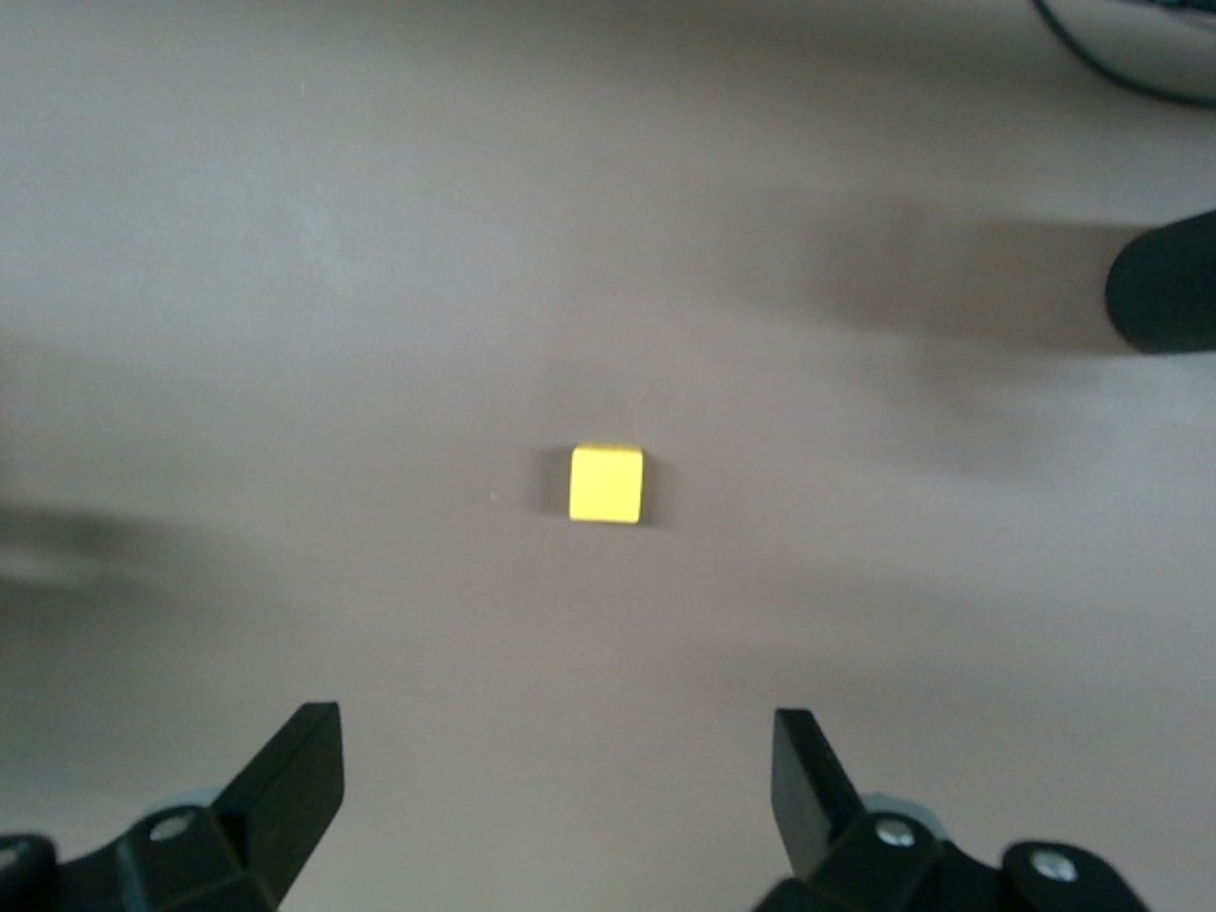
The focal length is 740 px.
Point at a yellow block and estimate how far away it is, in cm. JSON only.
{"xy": [605, 474], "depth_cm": 51.8}
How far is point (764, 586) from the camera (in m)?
0.58
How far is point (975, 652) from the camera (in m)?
0.58
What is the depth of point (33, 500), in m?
0.58
